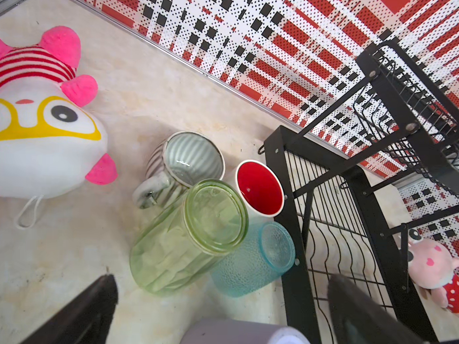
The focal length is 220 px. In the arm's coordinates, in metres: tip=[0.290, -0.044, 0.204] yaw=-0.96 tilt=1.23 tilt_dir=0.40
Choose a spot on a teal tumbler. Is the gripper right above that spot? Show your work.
Teal tumbler: at (262, 258)
Where the gripper would land: (123, 330)
Error right in the picture ~ 0.113 m
Error up in the picture ~ 0.059 m
Picture right, in the arm's axes = (cos(yaw), sin(yaw)) = (cos(-0.96), sin(-0.96)) = (0.574, -0.819)
Picture up, in the arm's axes = (-sin(yaw), cos(yaw)) = (0.819, 0.574)
Move = error right * picture right + error up * picture up = 0.113 * (0.574, -0.819) + 0.059 * (0.819, 0.574) = (0.113, -0.059) m
Target = tip + move = (0.290, -0.044) + (0.113, -0.059) = (0.403, -0.103) m
Length of the move = sqrt(0.113**2 + (-0.059)**2) = 0.127 m
Lined up (within 0.02 m)? 0.127 >= 0.02, so no
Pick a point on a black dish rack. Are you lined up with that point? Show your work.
Black dish rack: at (417, 127)
Where the gripper would land: (123, 330)
Error right in the picture ~ 0.211 m
Error up in the picture ~ 0.158 m
Picture right, in the arm's axes = (cos(yaw), sin(yaw)) = (cos(-0.96), sin(-0.96)) = (0.574, -0.819)
Picture up, in the arm's axes = (-sin(yaw), cos(yaw)) = (0.819, 0.574)
Move = error right * picture right + error up * picture up = 0.211 * (0.574, -0.819) + 0.158 * (0.819, 0.574) = (0.251, -0.082) m
Target = tip + move = (0.290, -0.044) + (0.251, -0.082) = (0.541, -0.126) m
Length of the move = sqrt(0.251**2 + (-0.082)**2) = 0.264 m
Lined up (within 0.02 m)? 0.264 >= 0.02, so no
